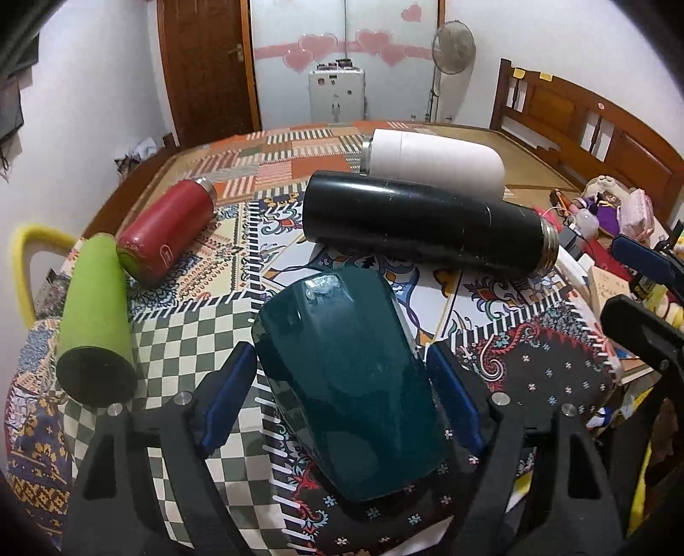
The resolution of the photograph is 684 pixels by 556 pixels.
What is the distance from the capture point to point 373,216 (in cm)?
18.1

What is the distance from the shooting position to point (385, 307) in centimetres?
10.0

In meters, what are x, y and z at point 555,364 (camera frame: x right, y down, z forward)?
(0.158, 0.066, 0.139)

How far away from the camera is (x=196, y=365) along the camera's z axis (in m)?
0.152

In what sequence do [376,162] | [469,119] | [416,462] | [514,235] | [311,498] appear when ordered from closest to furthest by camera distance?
[416,462], [311,498], [514,235], [376,162], [469,119]

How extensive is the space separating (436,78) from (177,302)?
6.668ft

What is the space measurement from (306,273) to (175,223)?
0.441 feet

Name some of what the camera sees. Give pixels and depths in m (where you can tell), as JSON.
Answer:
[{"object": "red flask", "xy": [167, 231], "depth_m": 0.197}, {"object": "black flask", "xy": [423, 223], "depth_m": 0.175}, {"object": "green cup", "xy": [94, 321]}, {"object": "dark teal cup", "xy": [346, 385], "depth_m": 0.082}, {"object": "white cup", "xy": [436, 163], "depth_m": 0.204}]

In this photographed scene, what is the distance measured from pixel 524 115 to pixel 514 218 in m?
1.517

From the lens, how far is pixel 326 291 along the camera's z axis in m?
0.094

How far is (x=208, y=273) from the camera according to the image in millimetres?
215

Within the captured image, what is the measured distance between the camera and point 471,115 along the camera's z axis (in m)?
1.504

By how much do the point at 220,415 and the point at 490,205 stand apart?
7.94 inches

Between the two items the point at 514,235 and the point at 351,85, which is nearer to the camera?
the point at 514,235

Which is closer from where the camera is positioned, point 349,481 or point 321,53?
point 349,481

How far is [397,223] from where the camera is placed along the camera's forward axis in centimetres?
17.9

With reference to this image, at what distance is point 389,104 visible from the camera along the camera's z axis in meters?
1.811

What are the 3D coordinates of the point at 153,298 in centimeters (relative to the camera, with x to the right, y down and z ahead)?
(-17.4, 2.2, 19.6)
